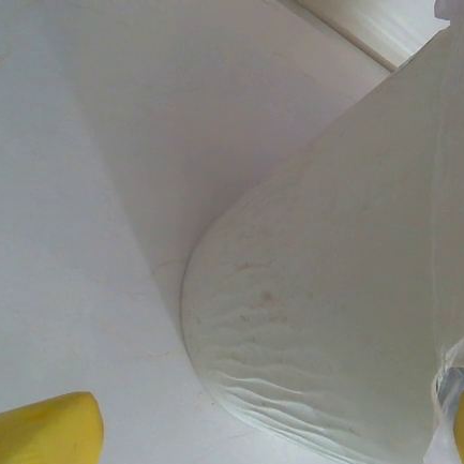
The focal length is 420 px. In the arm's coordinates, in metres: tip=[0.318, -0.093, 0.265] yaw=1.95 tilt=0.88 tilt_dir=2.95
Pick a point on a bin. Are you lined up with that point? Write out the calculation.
Bin: at (356, 322)
Spot straight below the gripper: (83, 383)
Gap right in the image ~ 0.054 m
Gap up in the image ~ 0.026 m
Image right, in the arm's axes = (cos(yaw), sin(yaw)) = (cos(1.95), sin(1.95)) = (-0.370, 0.929)
Image up, in the arm's axes = (-sin(yaw), cos(yaw)) = (-0.929, -0.370)
Move = gap right * image right + gap up * image up = 0.054 * (-0.370, 0.929) + 0.026 * (-0.929, -0.370) = (-0.044, 0.041) m
Goal = tip + move = (0.318, -0.093) + (-0.044, 0.041) = (0.274, -0.052) m
Length of the move = sqrt((-0.044)**2 + 0.041**2) = 0.060 m
Lined up (within 0.02 m)? 0.060 >= 0.02, so no
